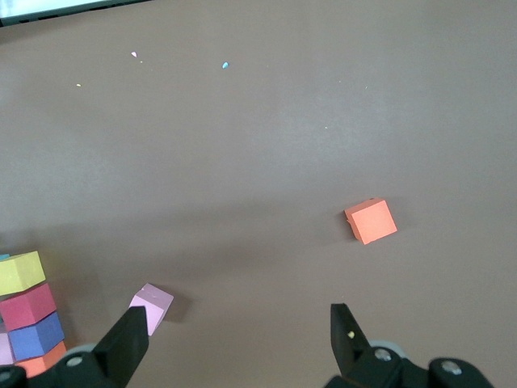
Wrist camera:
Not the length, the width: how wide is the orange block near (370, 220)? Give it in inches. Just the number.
2.7
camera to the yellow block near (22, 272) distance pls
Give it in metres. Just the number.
0.591
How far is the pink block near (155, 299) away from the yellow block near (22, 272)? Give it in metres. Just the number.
0.260
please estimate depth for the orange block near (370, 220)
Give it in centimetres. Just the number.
53.5
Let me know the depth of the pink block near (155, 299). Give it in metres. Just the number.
0.593
